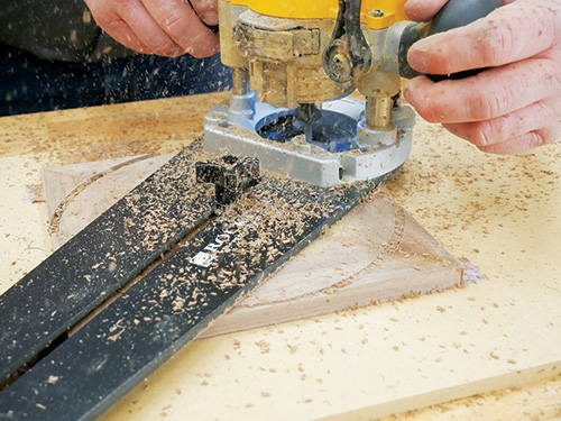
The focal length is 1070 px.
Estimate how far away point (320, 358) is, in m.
0.651
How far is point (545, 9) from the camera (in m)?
0.677
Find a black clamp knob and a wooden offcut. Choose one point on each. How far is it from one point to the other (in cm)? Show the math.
Black clamp knob: at (229, 176), depth ≈ 74.2 cm
Wooden offcut: at (309, 276), depth ≈ 70.0 cm
Gap across the image ≈ 8.6 cm
Depth gap = 74.2 − 70.0 = 4.2 cm
Straight-line distance = √(gap across the image² + depth gap²) = √(8.6² + 4.2²) = 9.6 cm
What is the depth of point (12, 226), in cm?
78.4
